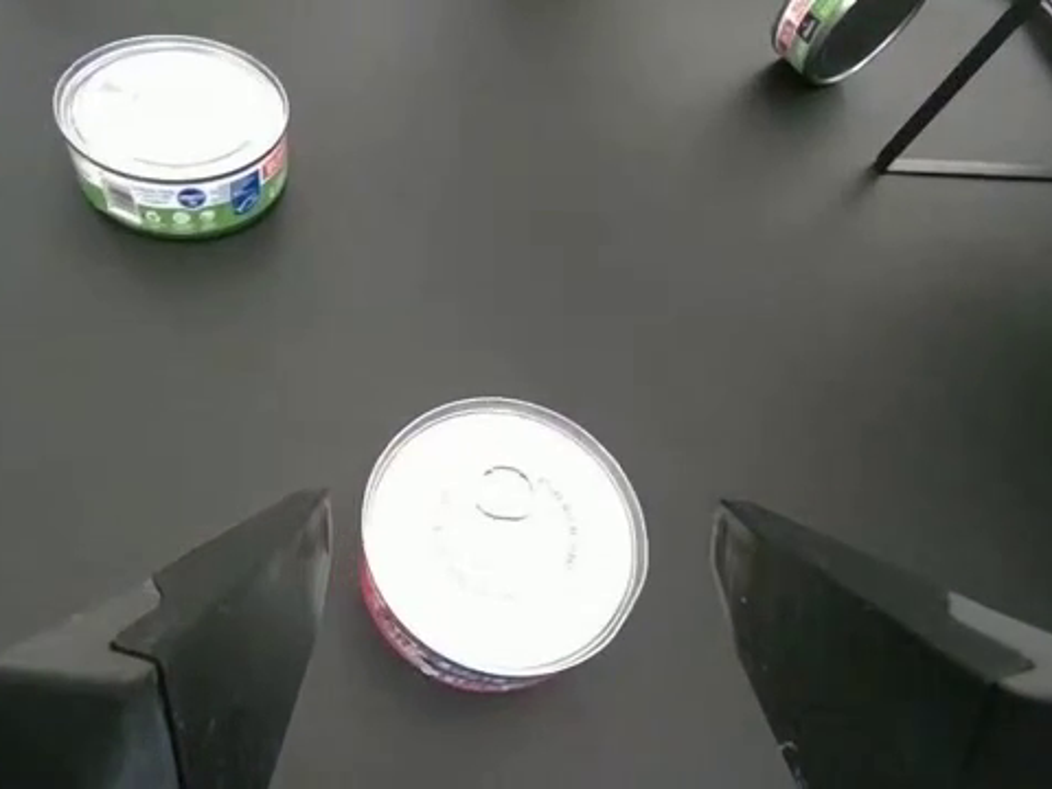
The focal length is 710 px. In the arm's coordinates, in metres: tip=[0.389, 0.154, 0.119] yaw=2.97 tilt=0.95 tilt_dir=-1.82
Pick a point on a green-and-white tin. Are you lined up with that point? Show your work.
Green-and-white tin: at (167, 101)
Spot straight below the gripper: (463, 664)
Error right in the image ≈ -0.117 m
Error up in the image ≈ 0.203 m
Image right, in the arm's axes = (cos(yaw), sin(yaw)) = (cos(2.97), sin(2.97)) = (-0.985, 0.171)
Image up, in the arm's axes = (-sin(yaw), cos(yaw)) = (-0.171, -0.985)
Move = error right × image right + error up × image up = -0.117 × (-0.985, 0.171) + 0.203 × (-0.171, -0.985) = (0.081, -0.220) m
New position = tip + move = (0.389, 0.154) + (0.081, -0.220) = (0.470, -0.066) m
Length of the move = √(0.081² + (-0.220)²) = 0.234 m
Lined up (within 0.02 m)? 0.234 ≥ 0.02, so no
